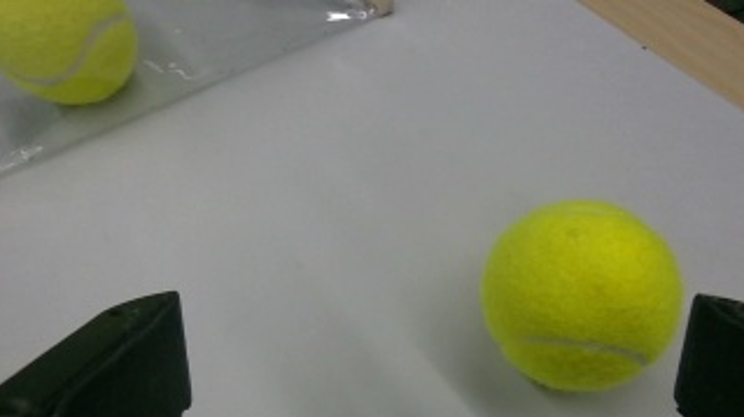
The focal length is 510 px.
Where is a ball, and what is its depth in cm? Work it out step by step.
Location: (581, 294)
Opposite edges: (511, 225), (649, 363)
Apparent span = √((649 − 511)² + (363 − 225)²) = 195 px
True span ≈ 6.1 cm
Depth = focal length × true span ÷ apparent span = 510 × 6.1 ÷ 195 = 16.0 cm
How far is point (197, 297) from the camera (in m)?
0.215
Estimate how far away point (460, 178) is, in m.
0.244
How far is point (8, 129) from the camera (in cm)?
25.9
